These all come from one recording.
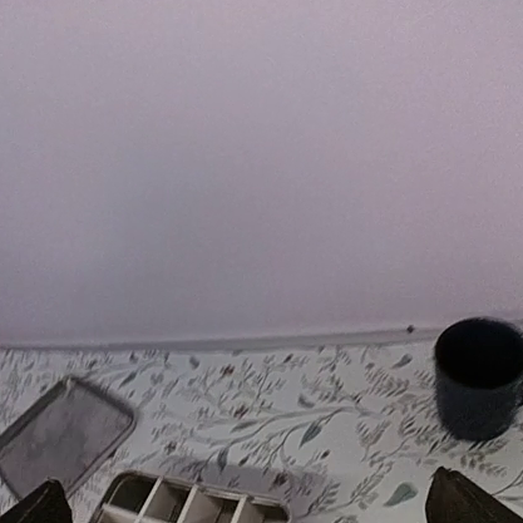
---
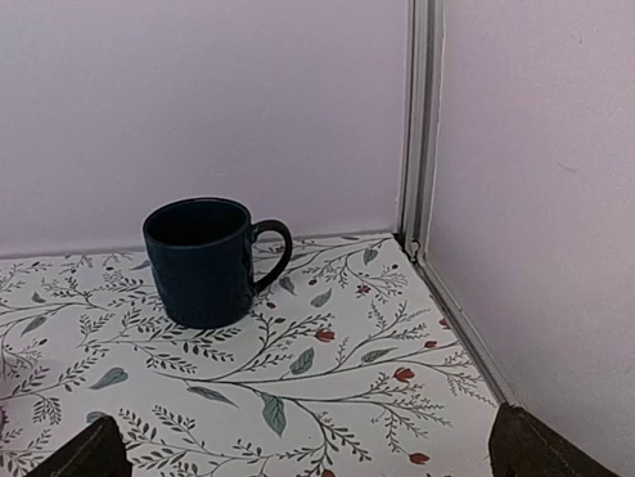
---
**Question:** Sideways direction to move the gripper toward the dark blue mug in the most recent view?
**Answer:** Left.

